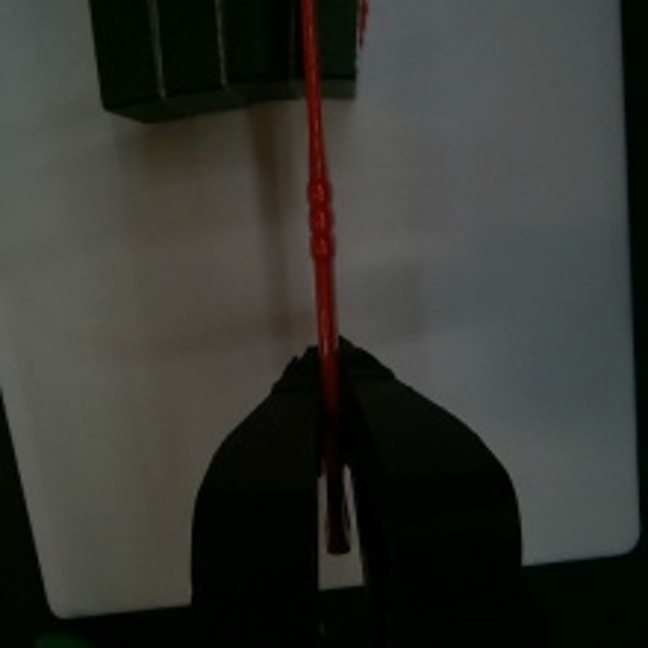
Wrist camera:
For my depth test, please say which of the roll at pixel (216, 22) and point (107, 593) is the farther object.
Point (107, 593) is further.
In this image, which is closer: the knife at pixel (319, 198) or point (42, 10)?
That would be the knife at pixel (319, 198).
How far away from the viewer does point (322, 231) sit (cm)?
It's about 11.0cm away.
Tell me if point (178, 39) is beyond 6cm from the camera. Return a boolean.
true
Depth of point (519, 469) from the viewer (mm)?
Roughly 177mm.
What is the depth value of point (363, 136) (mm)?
It's about 159mm away.
